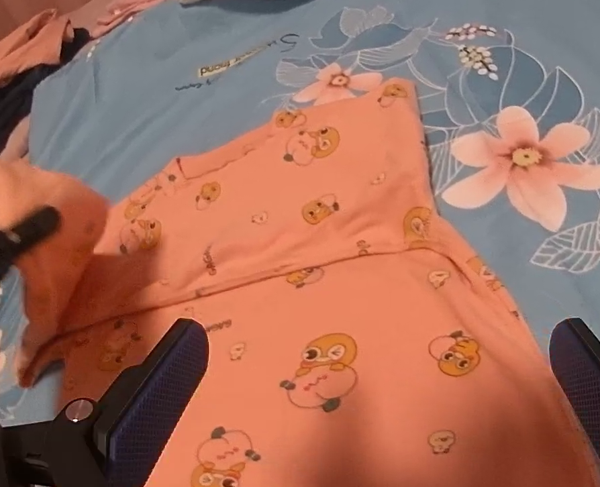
[request] I'd like the distance from the camera to the spot at (494, 455). (in millimeters) Number only.
[reply] 155
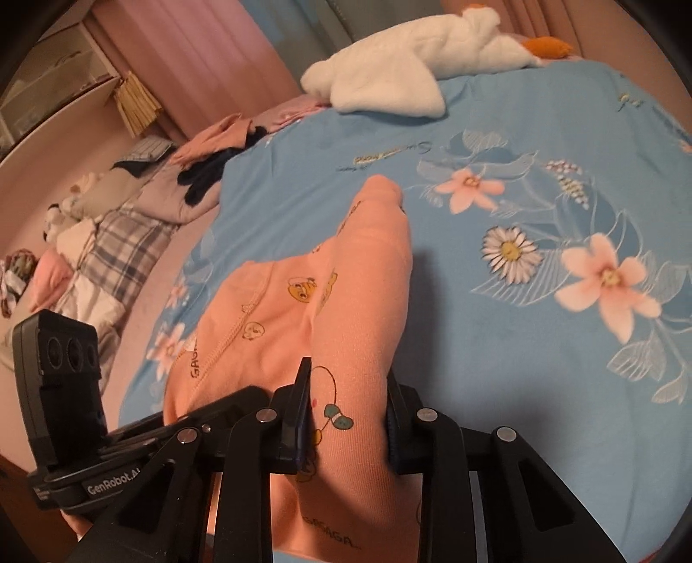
[request] I'd like the distance from the camera to the spot at (505, 285). (in millimeters) Number only.
[reply] 197
